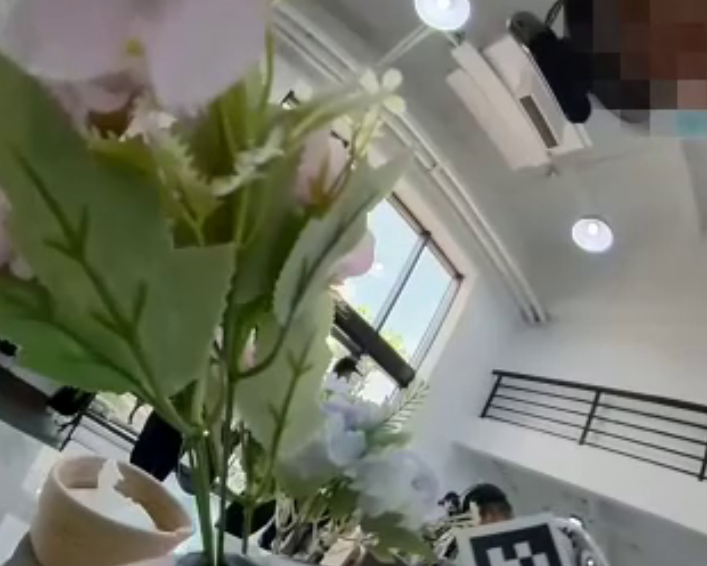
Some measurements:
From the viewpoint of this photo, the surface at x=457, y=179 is 4.903 meters away.
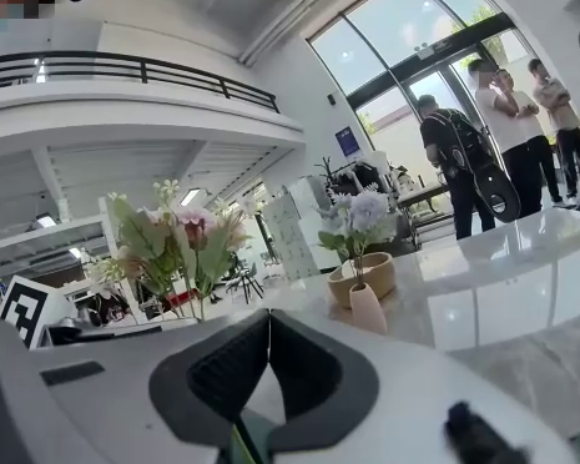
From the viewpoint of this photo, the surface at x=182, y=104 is 1.703 meters away.
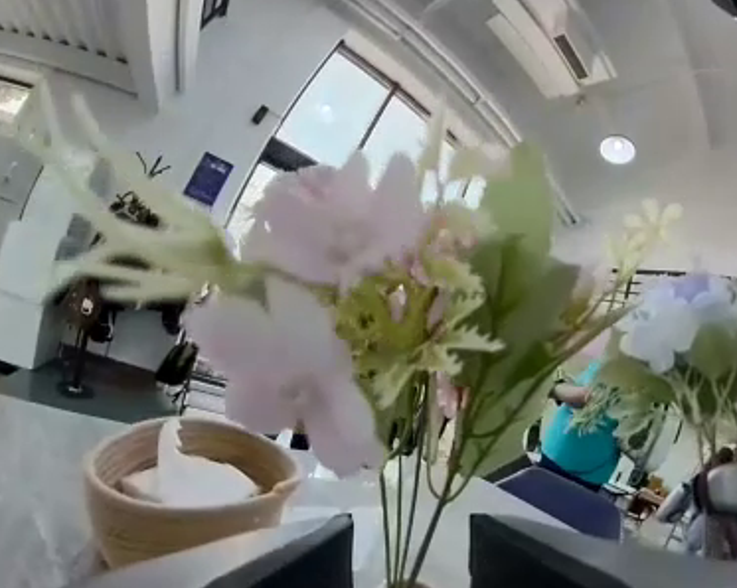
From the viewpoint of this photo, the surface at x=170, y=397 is 2.383 meters away.
